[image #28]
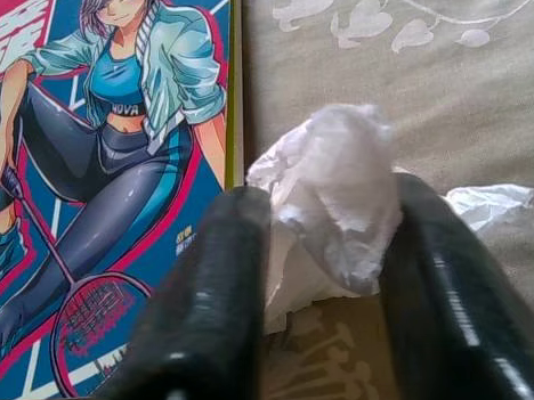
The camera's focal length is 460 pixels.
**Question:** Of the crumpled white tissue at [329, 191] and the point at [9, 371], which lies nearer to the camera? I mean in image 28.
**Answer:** the crumpled white tissue at [329, 191]

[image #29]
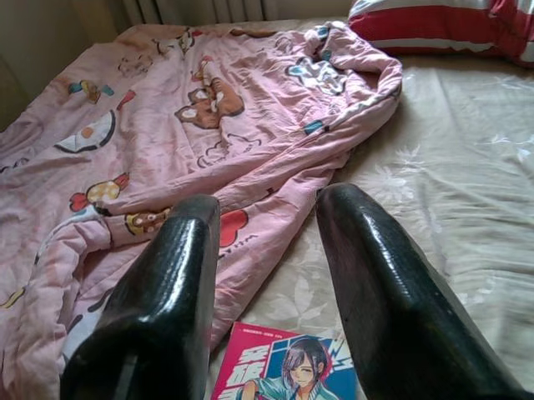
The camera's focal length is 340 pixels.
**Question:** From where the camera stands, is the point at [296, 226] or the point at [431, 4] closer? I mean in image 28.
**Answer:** the point at [296, 226]

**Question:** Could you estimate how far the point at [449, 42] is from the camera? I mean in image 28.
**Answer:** about 14.2 cm

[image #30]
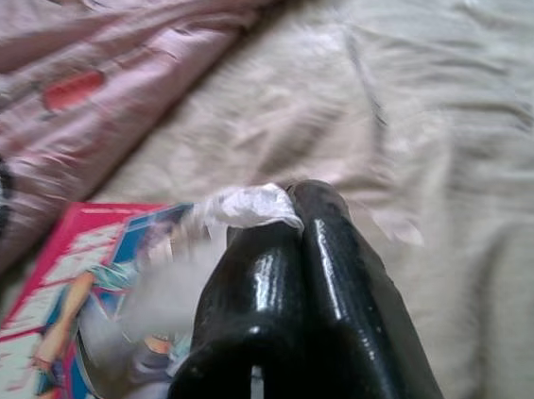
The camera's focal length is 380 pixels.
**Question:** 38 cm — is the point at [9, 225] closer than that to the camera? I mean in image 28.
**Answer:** yes

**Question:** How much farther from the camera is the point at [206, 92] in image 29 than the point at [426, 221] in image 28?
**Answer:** 68.9 cm

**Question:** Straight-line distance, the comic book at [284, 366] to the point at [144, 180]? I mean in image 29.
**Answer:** about 35.6 cm

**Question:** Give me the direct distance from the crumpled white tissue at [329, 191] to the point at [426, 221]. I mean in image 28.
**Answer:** about 1.7 cm

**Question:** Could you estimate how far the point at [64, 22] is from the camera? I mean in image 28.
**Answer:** about 19.2 cm

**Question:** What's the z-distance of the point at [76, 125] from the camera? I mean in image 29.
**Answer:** about 69.4 cm

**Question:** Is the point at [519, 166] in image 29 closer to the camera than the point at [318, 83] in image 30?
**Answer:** no

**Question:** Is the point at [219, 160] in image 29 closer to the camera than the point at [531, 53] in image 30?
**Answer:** no

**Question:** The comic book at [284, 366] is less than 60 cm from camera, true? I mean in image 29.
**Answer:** yes

